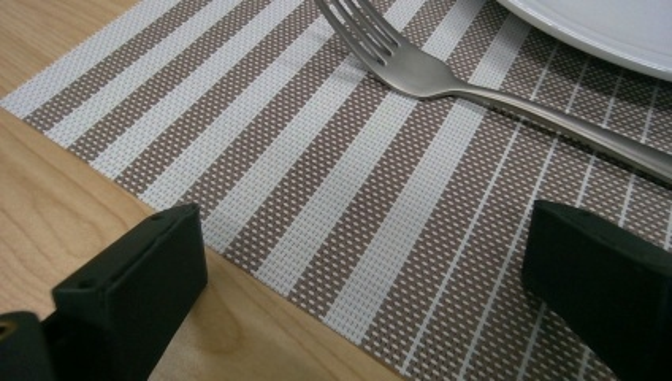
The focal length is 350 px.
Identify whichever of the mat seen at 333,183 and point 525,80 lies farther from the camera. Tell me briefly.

point 525,80

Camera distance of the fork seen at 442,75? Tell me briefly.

0.129 m, roughly.

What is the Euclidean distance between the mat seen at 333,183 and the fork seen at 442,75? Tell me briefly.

~0.060 m

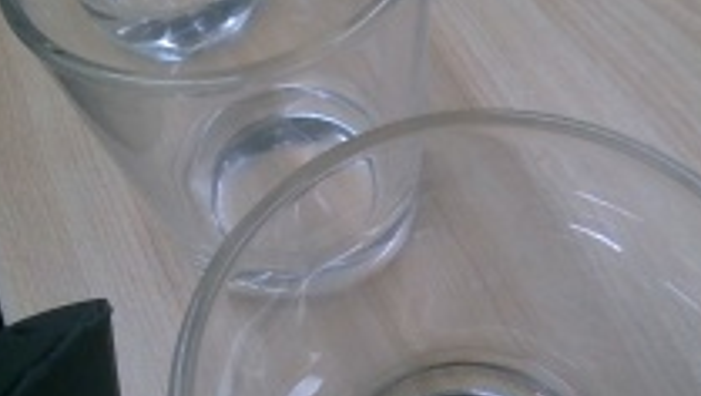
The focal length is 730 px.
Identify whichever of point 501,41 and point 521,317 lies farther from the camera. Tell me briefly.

point 501,41

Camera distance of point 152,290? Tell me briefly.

0.188 m, roughly.

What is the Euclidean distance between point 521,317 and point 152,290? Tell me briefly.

~0.093 m

